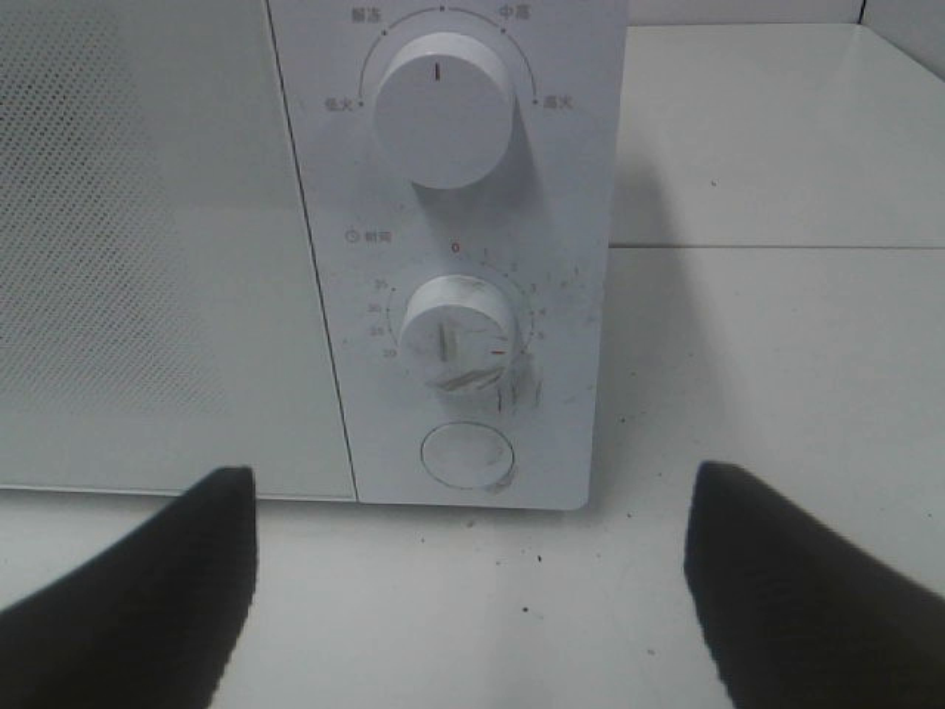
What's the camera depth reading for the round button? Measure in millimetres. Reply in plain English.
From the viewpoint of this photo, the round button is 283 mm away.
